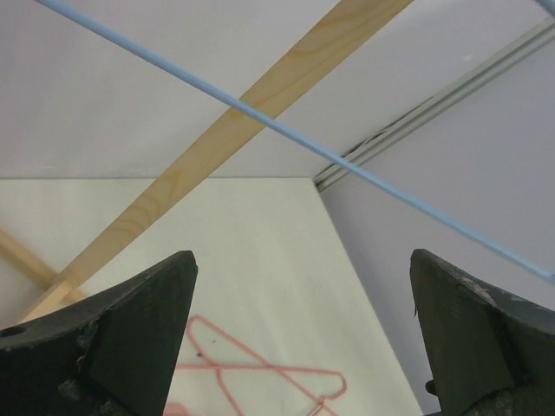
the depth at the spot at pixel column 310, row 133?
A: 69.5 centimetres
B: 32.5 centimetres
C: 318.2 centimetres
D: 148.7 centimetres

A: 69.5 centimetres

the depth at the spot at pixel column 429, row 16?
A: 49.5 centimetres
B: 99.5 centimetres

A: 49.5 centimetres

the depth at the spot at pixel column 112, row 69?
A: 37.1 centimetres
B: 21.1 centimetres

A: 37.1 centimetres

